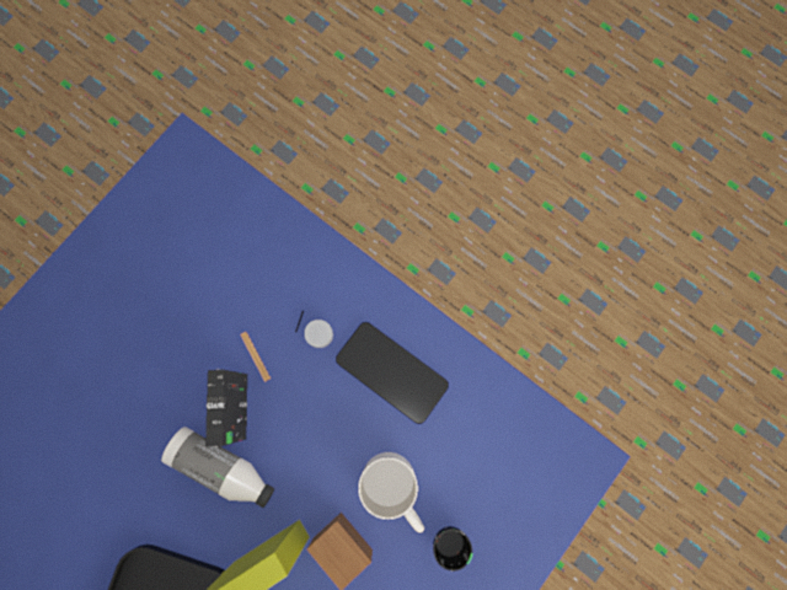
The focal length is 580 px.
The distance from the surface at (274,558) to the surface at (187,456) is 219 mm.
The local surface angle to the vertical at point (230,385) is 0 deg.
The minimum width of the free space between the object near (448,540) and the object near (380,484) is 21 mm.
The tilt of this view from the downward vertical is 10 deg.
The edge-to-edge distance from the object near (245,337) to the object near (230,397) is 18 mm.
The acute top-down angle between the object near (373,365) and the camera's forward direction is 56 deg.
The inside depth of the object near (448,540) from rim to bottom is 45 mm.
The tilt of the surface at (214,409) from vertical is 90 deg.
